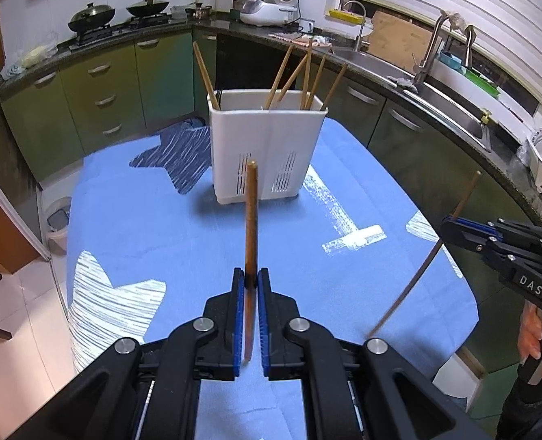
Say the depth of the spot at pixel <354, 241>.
roughly 14.5 inches
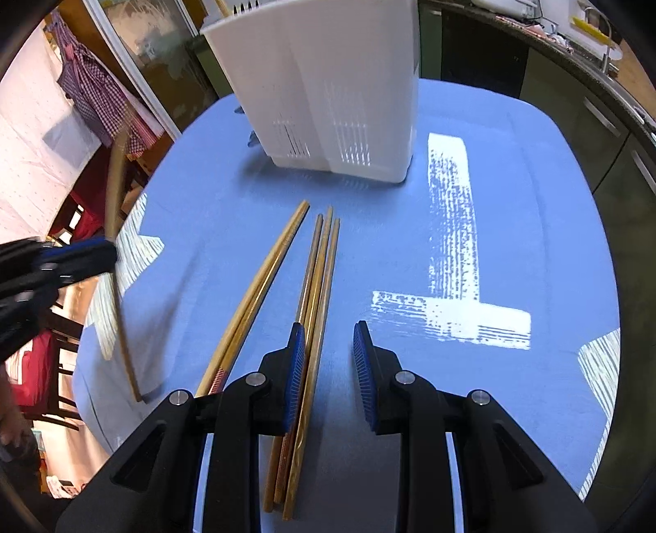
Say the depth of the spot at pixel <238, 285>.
roughly 7.5 inches
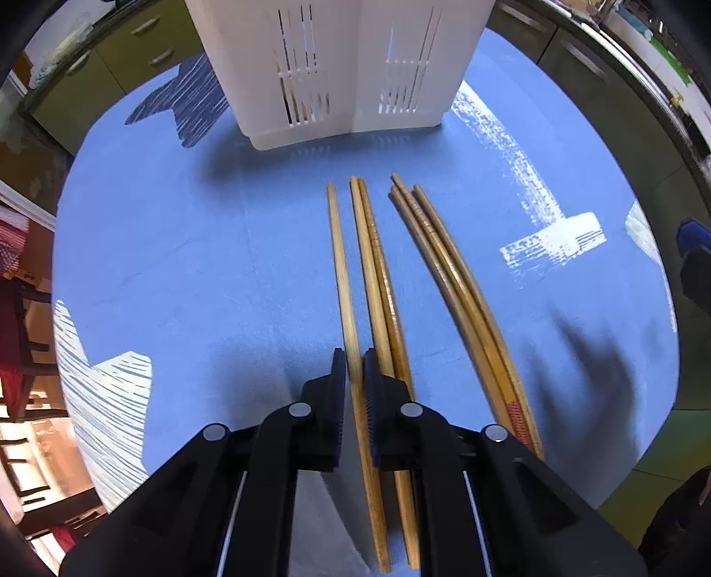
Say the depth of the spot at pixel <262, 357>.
roughly 5.1 inches
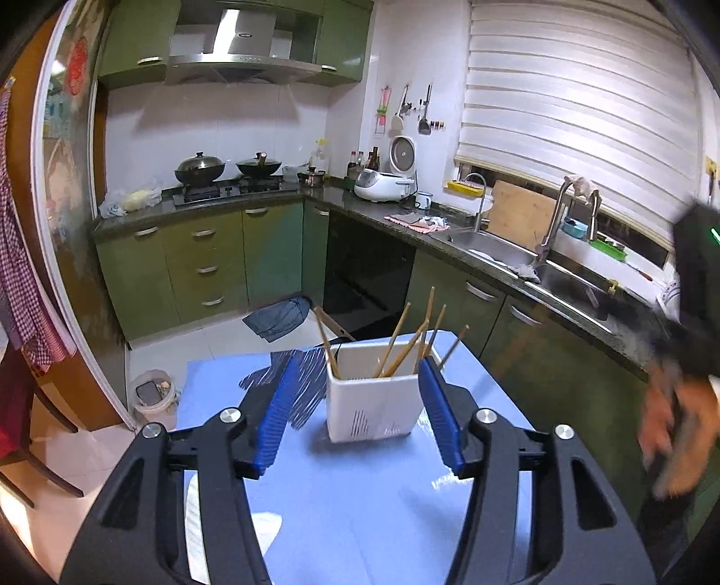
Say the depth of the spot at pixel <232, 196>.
roughly 55.0 inches
